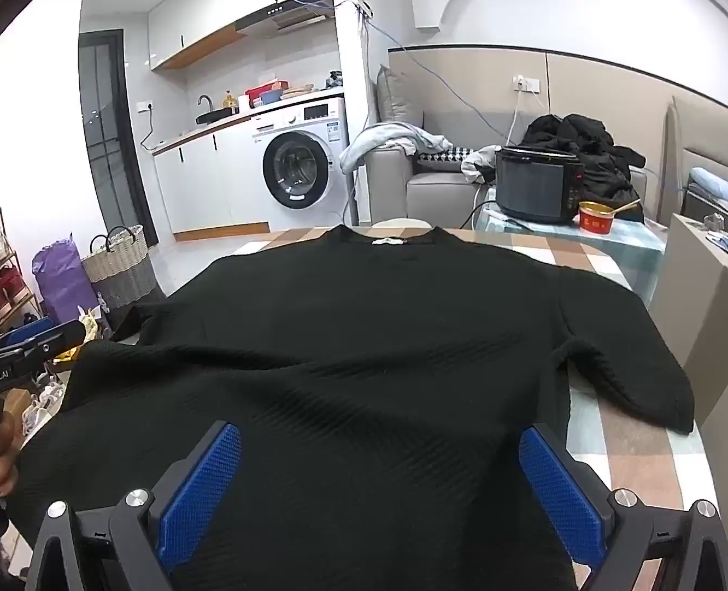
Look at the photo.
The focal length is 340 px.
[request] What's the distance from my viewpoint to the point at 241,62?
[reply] Approx. 245.2 cm.
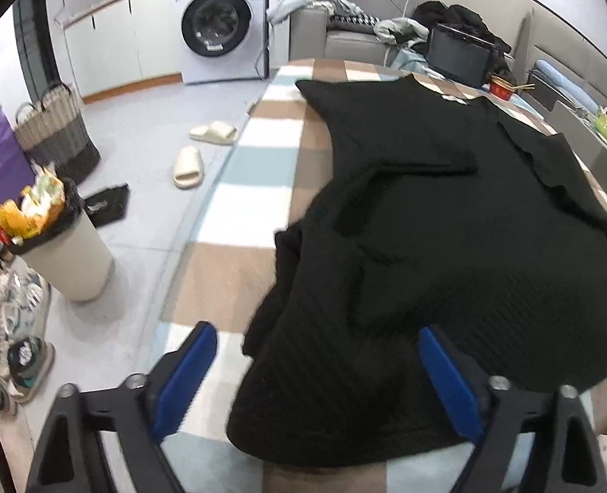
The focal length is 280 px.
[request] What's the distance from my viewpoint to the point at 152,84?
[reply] Approx. 187.9 cm.
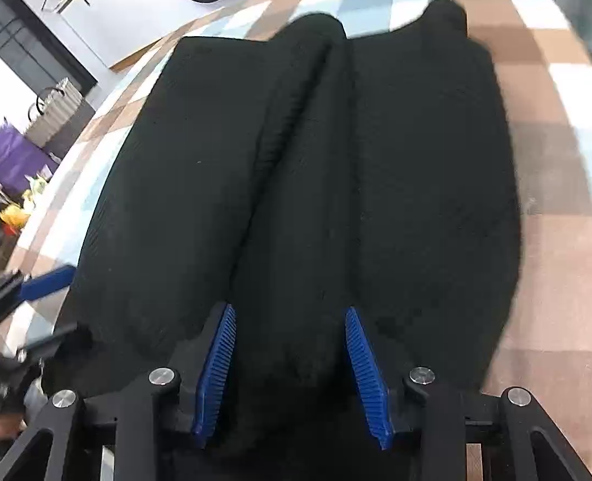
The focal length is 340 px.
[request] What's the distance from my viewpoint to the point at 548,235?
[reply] Approx. 14.3 cm.
